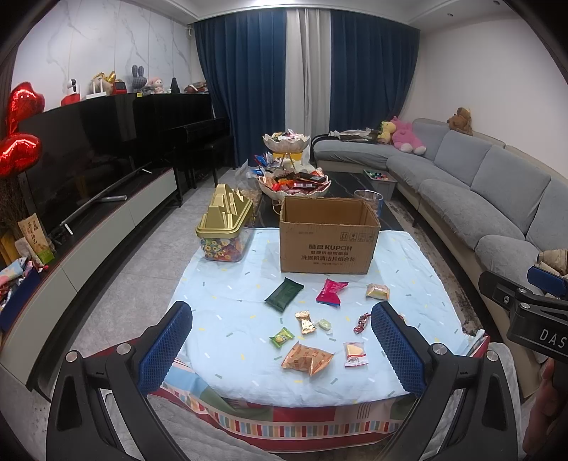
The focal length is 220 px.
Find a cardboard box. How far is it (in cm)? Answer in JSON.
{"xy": [328, 234], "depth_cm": 48.0}
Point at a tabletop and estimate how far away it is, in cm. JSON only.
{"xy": [227, 305], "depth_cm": 47.3}
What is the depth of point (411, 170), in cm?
144.9
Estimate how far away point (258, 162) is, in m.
1.160
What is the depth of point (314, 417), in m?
0.351
